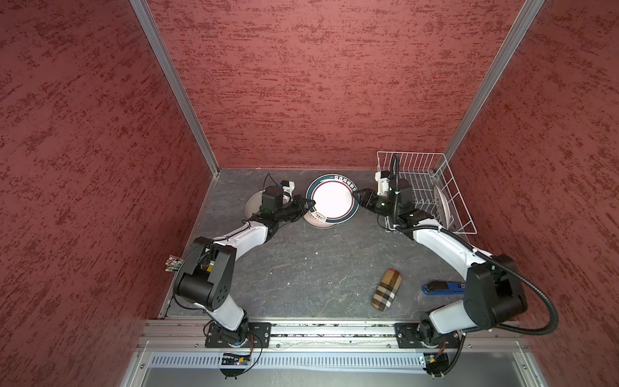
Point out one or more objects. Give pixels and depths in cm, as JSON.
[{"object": "plaid glasses case", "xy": [386, 290], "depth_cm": 81.8}]
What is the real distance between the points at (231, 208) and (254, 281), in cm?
37.6
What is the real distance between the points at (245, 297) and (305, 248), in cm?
28.5
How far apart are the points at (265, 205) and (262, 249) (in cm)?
30.3
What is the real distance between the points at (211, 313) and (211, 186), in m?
0.829
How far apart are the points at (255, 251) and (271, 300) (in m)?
0.207
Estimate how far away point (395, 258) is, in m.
0.938
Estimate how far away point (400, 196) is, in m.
0.664
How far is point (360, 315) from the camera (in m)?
0.798
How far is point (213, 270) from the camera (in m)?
0.468
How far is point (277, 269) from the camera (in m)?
0.898
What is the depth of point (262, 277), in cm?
87.9
